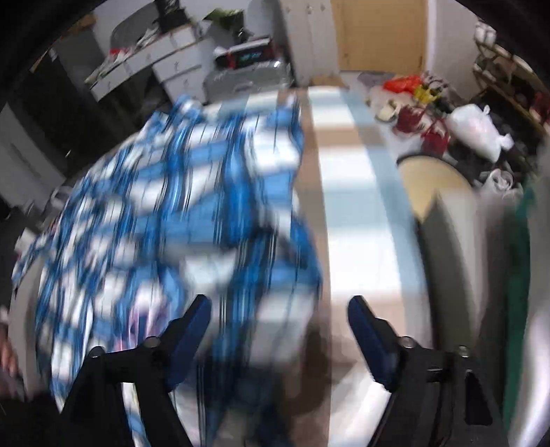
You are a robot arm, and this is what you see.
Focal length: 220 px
Find the distance between point (426, 325) and the camera.
1. 69 millimeters
2. 233 millimeters
3. 127 millimeters
Answer: 3. 127 millimeters
Please report the distance between the lens and the checked bed cover at pixel (354, 193).
1. 213 millimeters
2. 328 millimeters
3. 506 millimeters
4. 780 millimeters
Answer: 1. 213 millimeters
How far from the camera would you say point (210, 368) is?
1. 58 millimeters
2. 141 millimeters
3. 91 millimeters
Answer: 2. 141 millimeters
What's the distance to point (460, 299) from the camera position?
1. 53 millimeters
2. 102 millimeters
Answer: 2. 102 millimeters
Point (210, 368) to the checked bed cover at pixel (354, 193), how far?
1. 324 millimeters
2. 492 millimeters
3. 213 millimeters
4. 746 millimeters
Answer: 3. 213 millimeters
Which one is farther, camera-wise: point (422, 236) or point (177, 118)?
1. point (177, 118)
2. point (422, 236)
Answer: 1. point (177, 118)
Checking: how far is point (145, 93) from point (177, 118)?
1. 1054 millimeters
2. 4109 millimeters
3. 1659 millimeters
4. 2611 millimeters
Answer: 3. 1659 millimeters
